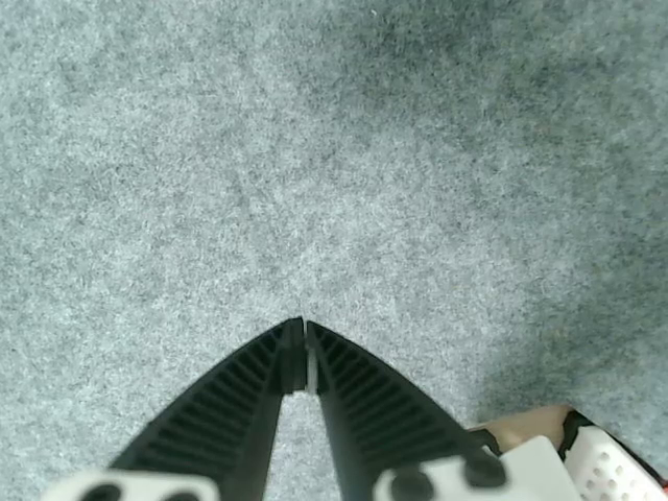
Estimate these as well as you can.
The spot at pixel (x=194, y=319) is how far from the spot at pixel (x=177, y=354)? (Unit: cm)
I'd say 2.2cm.

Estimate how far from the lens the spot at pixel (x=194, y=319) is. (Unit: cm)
Maybe 23.6cm.

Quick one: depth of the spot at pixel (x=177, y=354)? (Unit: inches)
It's about 9.5in away.

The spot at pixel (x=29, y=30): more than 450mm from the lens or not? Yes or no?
no

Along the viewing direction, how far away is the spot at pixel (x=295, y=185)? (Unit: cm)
I'd estimate 21.2cm.

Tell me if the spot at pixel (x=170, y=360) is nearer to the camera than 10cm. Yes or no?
no

